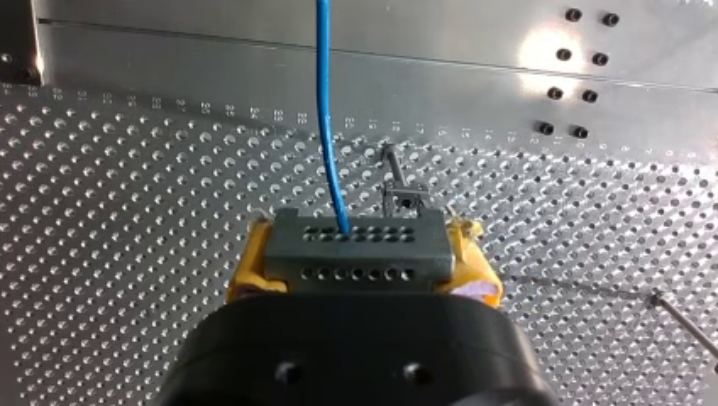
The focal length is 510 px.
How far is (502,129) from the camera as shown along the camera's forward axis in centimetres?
45.2

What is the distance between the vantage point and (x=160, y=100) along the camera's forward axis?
44.3 cm

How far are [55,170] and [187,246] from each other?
0.443ft

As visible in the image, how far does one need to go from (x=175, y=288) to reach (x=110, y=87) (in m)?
0.20

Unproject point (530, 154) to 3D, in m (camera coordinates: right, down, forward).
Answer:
(0.153, -0.056, 0.461)

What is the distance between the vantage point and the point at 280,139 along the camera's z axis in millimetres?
456

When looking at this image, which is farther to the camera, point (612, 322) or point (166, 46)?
point (612, 322)

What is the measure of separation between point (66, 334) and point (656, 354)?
0.62 metres

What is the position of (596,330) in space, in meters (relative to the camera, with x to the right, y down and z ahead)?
(0.244, 0.118, 0.530)

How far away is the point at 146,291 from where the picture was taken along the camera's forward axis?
1.685 feet

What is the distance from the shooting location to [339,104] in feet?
1.46

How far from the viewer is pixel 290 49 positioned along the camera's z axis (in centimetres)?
42.8

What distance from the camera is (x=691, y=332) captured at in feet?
1.57

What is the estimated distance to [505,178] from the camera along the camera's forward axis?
18.44 inches

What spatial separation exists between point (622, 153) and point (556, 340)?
0.669 ft

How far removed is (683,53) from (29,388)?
725mm

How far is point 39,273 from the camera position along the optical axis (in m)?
0.51

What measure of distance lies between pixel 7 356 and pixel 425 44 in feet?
1.76

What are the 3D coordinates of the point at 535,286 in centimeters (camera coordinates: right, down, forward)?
(17.5, 7.0, 51.1)

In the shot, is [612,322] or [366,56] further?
[612,322]
